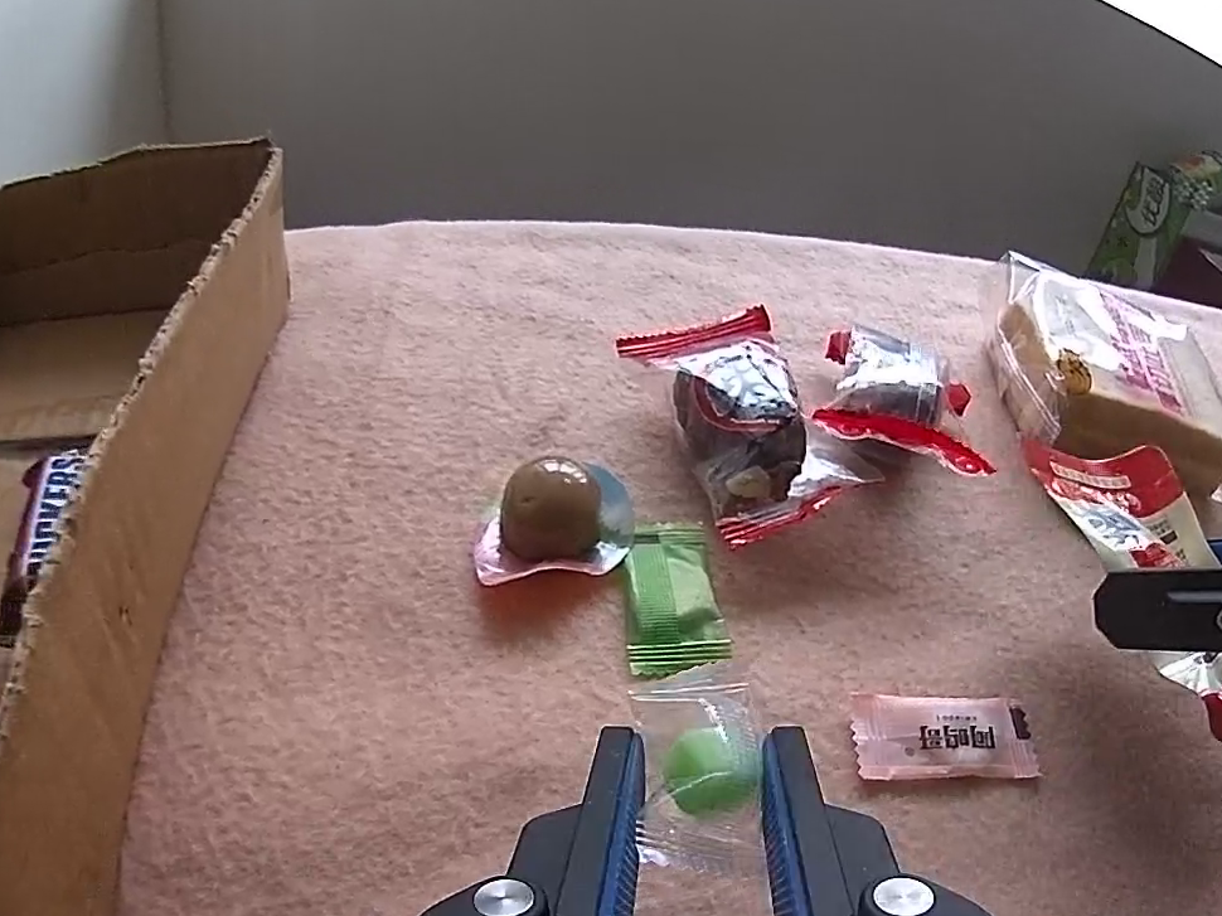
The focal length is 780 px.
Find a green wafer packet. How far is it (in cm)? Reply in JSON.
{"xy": [673, 614], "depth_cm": 18.1}
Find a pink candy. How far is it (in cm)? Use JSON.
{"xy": [942, 736], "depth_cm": 16.8}
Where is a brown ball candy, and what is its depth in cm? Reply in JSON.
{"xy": [547, 505], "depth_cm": 18.4}
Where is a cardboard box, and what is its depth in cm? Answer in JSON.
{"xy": [124, 495], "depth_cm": 11.6}
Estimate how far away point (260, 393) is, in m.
0.210
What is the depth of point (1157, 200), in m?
0.765
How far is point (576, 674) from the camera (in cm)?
16.9
